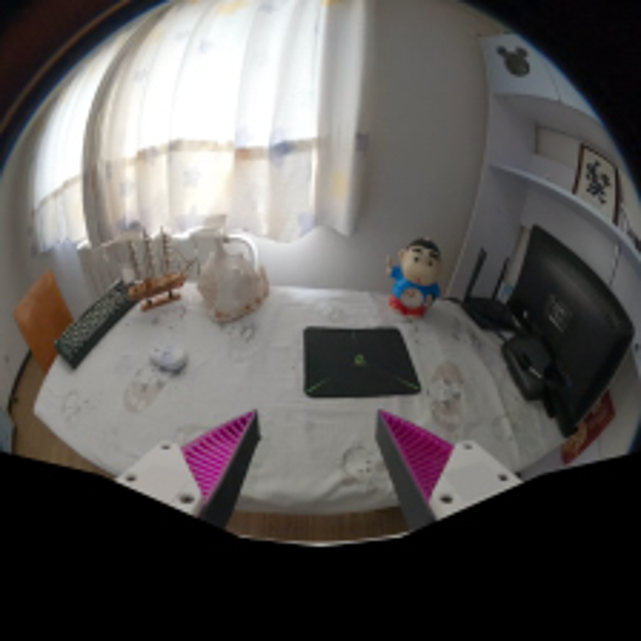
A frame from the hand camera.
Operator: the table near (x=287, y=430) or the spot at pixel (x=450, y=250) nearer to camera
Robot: The table near (x=287, y=430)
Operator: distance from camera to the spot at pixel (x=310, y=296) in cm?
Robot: 73.3 centimetres
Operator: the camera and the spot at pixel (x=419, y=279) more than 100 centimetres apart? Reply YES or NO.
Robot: NO
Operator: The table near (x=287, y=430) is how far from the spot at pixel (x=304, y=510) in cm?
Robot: 14.8 centimetres
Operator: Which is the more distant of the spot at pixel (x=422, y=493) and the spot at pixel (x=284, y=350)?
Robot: The spot at pixel (x=284, y=350)
